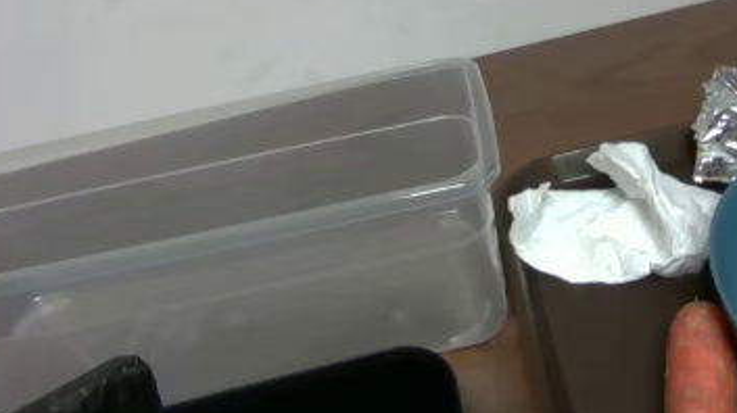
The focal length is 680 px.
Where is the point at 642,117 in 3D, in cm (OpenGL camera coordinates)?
(19.1, 6.1, -44.9)

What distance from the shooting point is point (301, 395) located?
0.944 ft

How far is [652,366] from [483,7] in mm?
388

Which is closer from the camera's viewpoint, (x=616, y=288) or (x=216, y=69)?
(x=616, y=288)

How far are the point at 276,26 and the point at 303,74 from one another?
0.160 feet

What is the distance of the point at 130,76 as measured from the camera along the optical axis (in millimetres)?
614

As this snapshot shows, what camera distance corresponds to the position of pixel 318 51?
0.603m

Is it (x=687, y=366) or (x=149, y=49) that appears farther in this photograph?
(x=149, y=49)

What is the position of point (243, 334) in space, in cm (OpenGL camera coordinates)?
(-5.4, -5.6, -32.0)

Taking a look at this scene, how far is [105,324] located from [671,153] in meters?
0.316

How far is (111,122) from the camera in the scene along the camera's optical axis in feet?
2.093

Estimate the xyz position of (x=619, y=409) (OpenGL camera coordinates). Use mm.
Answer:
(102, -83, -270)

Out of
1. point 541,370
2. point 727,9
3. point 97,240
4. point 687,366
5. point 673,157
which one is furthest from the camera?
point 727,9

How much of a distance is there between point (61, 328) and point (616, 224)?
10.23 inches

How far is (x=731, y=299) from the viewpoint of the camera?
0.252 meters

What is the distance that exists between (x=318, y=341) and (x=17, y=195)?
0.220 metres

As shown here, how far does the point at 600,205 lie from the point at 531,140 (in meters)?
0.128

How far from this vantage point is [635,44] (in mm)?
547

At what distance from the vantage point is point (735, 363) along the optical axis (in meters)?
0.244

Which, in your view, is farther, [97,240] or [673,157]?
[97,240]

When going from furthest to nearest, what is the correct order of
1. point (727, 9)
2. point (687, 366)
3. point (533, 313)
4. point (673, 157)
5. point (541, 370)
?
1. point (727, 9)
2. point (673, 157)
3. point (533, 313)
4. point (541, 370)
5. point (687, 366)

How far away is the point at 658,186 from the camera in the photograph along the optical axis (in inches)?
13.23

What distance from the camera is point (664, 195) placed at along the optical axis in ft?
1.096
